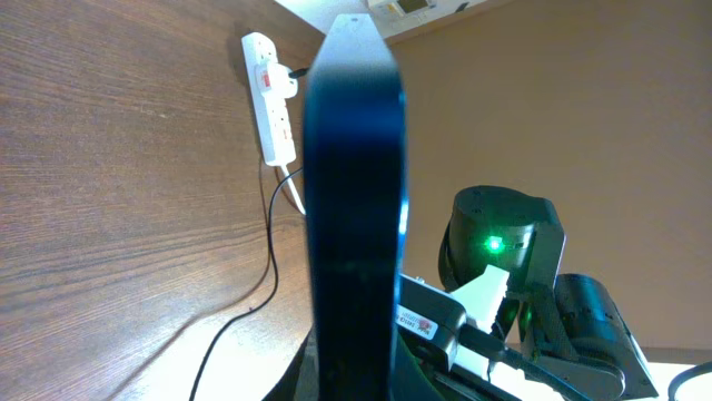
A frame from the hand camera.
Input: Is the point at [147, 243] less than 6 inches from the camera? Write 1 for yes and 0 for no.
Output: 0
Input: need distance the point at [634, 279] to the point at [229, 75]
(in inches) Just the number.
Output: 33.9
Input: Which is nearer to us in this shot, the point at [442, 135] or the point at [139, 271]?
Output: point at [139, 271]
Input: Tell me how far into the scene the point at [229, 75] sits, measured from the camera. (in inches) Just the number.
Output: 20.6
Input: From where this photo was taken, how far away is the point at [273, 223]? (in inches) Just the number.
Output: 22.0
